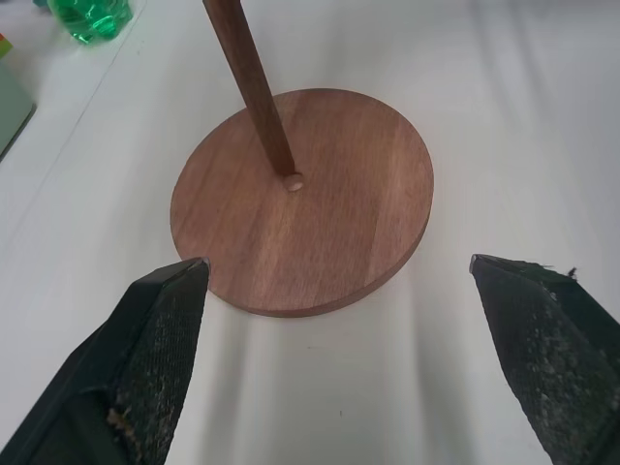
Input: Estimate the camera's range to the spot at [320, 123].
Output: The camera is 22.5 centimeters from the spot at [320, 123].
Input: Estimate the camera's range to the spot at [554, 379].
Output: The camera is 7.0 centimeters from the spot at [554, 379].
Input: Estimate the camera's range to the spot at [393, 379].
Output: The camera is 15.6 centimeters from the spot at [393, 379].
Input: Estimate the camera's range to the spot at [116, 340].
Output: The camera is 6.3 centimeters from the spot at [116, 340].
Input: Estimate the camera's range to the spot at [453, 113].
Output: The camera is 22.1 centimeters from the spot at [453, 113].
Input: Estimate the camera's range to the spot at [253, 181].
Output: The camera is 21.3 centimeters from the spot at [253, 181].
